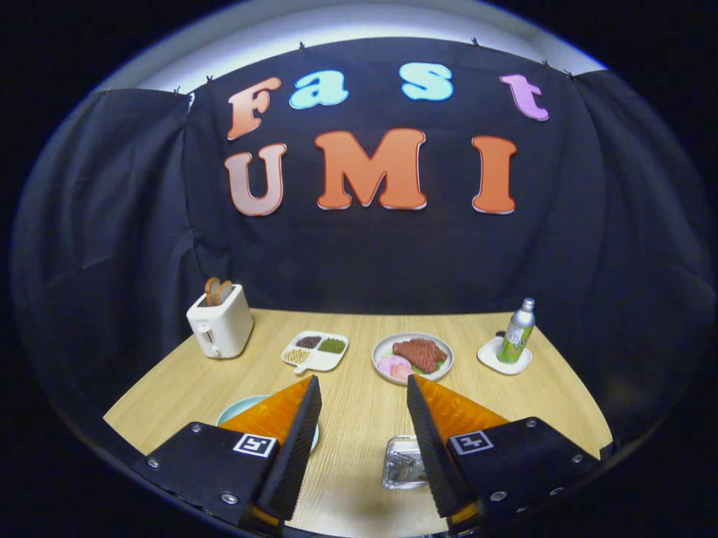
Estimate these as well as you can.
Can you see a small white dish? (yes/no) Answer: Yes.
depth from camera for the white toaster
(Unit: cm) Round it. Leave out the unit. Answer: 56
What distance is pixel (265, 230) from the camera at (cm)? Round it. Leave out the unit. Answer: 85
